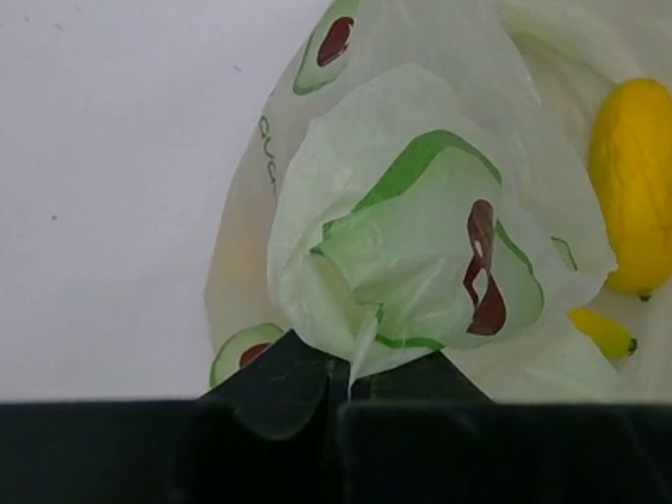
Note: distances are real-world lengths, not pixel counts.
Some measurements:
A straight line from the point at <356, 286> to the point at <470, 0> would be 9 centimeters long.
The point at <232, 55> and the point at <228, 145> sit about 7 centimeters from each other.
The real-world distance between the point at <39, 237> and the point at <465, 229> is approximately 41 centimeters.
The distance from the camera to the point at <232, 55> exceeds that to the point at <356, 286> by 35 centimeters.
